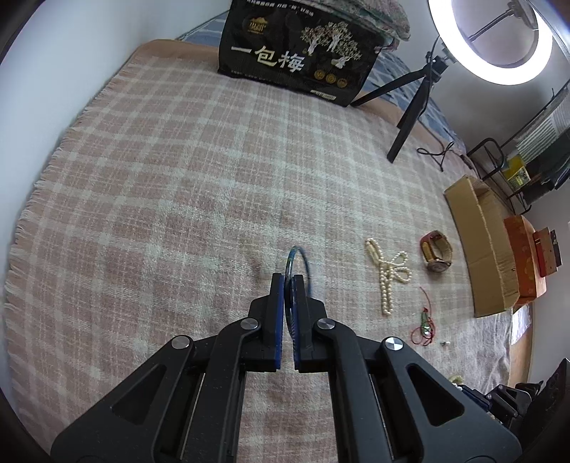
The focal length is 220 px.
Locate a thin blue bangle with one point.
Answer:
[301,256]

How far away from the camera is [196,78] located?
25.6 centimetres

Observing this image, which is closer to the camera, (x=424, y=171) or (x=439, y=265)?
(x=439, y=265)

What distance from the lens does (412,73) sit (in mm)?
250

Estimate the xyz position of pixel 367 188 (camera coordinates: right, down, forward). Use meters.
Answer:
(0.106, -0.048, 0.268)

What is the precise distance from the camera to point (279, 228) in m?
0.203

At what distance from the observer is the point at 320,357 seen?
68 millimetres

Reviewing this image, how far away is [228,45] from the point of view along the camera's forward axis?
0.234m

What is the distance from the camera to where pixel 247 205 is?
0.202m

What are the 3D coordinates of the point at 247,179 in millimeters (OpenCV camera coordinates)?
(-37, -46, 213)

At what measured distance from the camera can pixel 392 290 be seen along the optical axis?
0.217m

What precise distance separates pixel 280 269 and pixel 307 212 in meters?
0.066

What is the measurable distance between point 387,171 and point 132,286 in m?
0.343

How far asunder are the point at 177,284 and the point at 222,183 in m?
0.102

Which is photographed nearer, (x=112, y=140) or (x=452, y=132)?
(x=112, y=140)

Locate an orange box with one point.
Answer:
(522,256)

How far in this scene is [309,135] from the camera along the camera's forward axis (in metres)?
0.273

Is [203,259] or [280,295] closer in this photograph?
[280,295]

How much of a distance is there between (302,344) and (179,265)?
0.127 m
